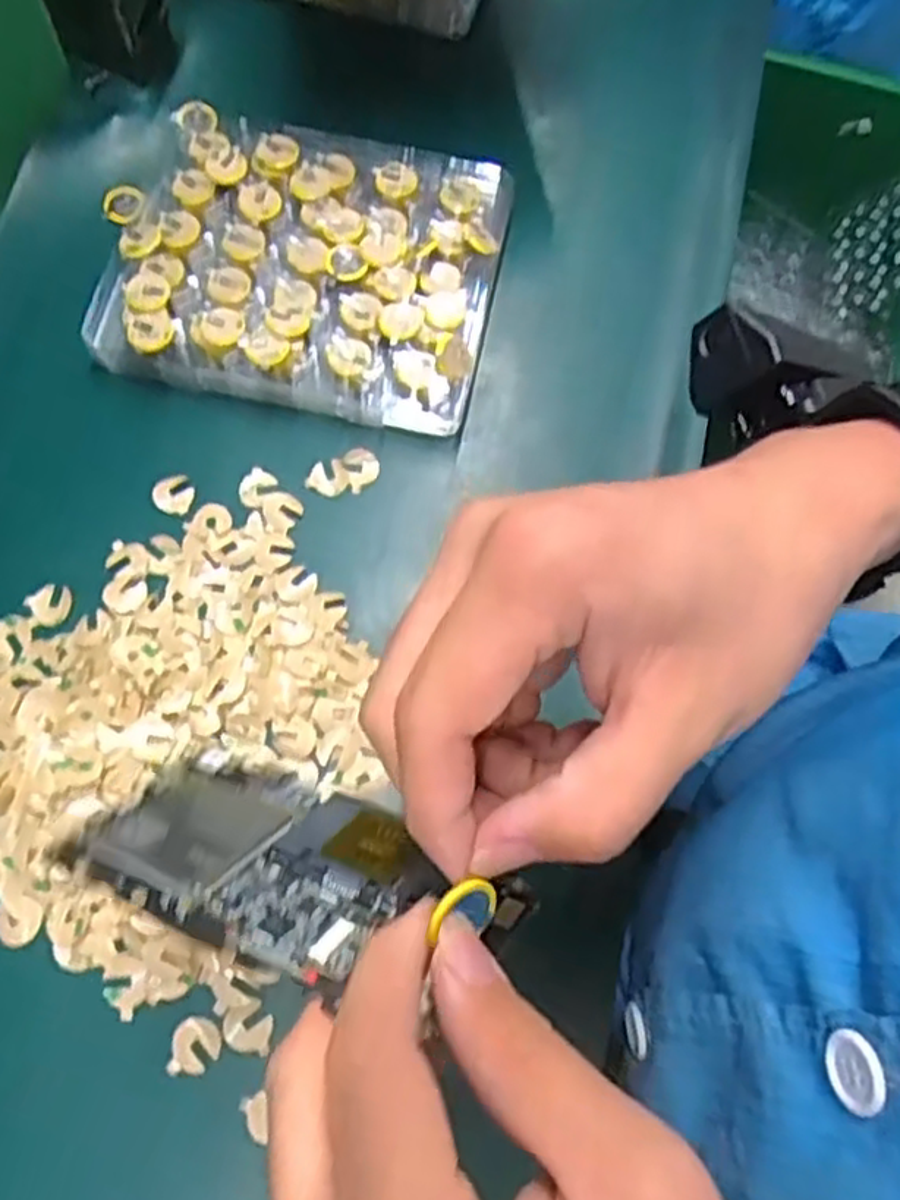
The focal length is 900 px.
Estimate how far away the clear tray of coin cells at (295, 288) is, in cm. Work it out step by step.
Edge pixels: (103, 213), (492, 294)
Actual span ≈ 18.9 cm
Span in pixels = sqrt((492 - 103)^2 + (294 - 213)^2) = 397 px
Depth = focal length * actual span / span in pixels = 900 * 18.9 / 397 = 42.8 cm
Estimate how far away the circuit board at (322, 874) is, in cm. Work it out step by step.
Edge pixels: (56, 855), (533, 904)
Actual span ≈ 13.2 cm
Span in pixels = sqrt((533 - 56)^2 + (904 - 855)^2) = 480 px
Depth = focal length * actual span / span in pixels = 900 * 13.2 / 480 = 24.8 cm
